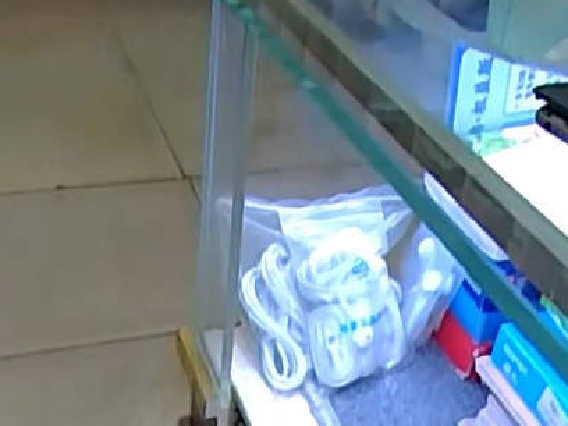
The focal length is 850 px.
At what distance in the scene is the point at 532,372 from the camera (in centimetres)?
51.9

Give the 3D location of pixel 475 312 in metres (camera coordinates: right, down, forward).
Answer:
(0.135, 0.070, 0.594)

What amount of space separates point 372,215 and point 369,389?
126 mm

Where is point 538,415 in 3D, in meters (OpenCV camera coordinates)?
(0.153, 0.122, 0.505)

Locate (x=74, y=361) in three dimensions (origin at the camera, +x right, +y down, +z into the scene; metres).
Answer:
(-0.393, 0.278, 1.604)

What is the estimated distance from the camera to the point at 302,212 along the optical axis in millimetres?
599

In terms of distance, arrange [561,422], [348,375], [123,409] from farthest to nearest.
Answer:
[123,409] → [348,375] → [561,422]

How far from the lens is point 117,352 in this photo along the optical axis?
5.260 feet

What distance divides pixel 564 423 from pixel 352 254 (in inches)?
7.19

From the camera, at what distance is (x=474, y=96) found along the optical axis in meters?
0.615

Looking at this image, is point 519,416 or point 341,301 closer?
point 519,416

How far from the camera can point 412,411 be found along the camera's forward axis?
0.586 m

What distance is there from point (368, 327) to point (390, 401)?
0.055 meters

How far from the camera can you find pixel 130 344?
161.4 centimetres

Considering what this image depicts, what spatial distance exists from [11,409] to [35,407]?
0.054 meters

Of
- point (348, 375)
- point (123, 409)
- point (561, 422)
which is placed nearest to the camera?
point (561, 422)

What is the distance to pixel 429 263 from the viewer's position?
609 mm

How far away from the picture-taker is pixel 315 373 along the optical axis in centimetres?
58.9

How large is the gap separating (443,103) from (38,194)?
154.3cm

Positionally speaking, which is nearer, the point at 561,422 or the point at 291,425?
the point at 561,422

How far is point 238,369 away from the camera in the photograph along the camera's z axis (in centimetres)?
60.3

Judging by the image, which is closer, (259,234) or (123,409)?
(259,234)

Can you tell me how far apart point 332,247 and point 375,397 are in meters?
0.110
